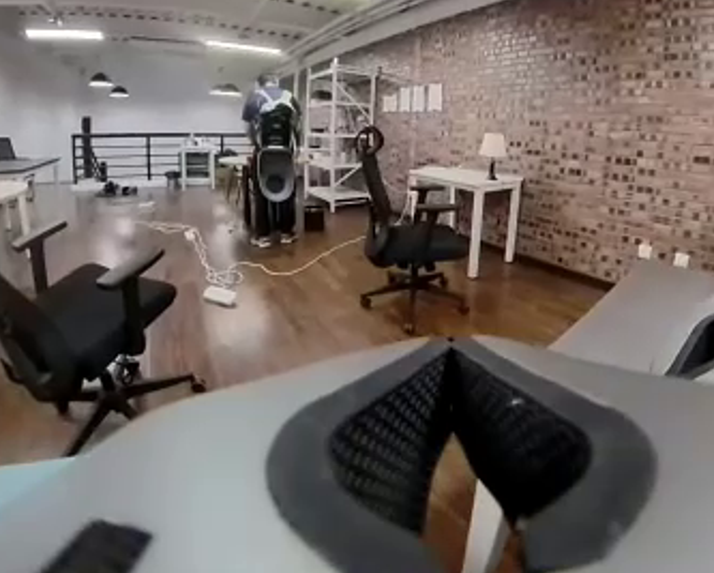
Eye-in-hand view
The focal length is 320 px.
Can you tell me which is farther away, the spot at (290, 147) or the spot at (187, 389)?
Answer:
The spot at (290, 147)
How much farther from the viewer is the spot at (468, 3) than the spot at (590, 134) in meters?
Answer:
0.42 m
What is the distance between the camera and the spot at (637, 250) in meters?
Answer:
1.66 m
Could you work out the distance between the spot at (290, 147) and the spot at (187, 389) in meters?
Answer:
1.99 m
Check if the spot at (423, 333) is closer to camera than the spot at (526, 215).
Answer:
Yes
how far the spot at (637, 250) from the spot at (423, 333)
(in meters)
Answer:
1.53 m
